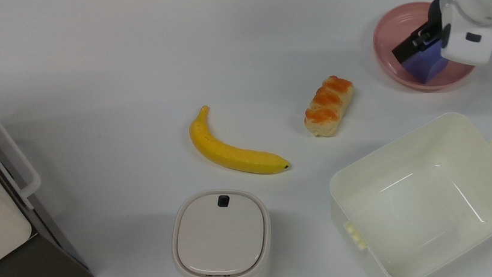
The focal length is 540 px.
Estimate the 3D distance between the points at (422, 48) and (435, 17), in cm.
8.0
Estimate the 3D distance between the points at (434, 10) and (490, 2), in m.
0.132
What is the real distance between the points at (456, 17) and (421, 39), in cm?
10.7
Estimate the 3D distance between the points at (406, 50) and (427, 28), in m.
0.047
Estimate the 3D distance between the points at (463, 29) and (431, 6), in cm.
9.6
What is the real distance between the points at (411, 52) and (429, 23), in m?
0.051
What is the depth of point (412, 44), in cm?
81.6
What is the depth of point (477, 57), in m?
0.730
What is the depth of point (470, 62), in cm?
73.8
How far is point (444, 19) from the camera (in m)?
0.737
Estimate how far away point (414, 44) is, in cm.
81.4
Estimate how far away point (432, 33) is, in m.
0.808
